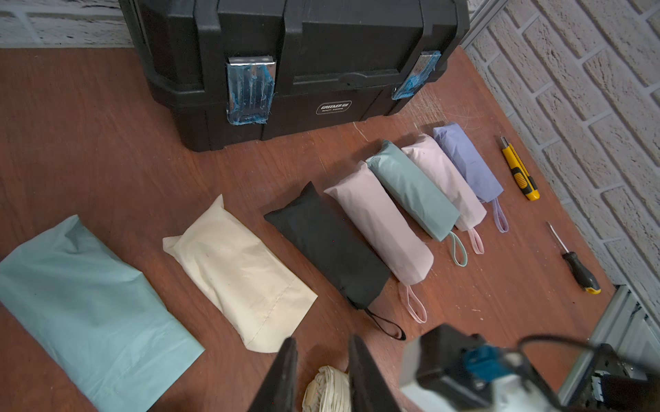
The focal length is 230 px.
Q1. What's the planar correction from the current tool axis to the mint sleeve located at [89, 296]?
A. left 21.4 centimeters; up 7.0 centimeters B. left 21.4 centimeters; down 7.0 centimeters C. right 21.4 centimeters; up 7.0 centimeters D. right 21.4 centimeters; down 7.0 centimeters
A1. B

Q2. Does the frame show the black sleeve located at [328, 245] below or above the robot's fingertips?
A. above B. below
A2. A

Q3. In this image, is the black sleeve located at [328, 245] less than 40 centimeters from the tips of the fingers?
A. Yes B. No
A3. A

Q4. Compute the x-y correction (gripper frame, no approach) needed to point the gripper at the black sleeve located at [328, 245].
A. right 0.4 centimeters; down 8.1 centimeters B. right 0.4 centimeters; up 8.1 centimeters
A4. A

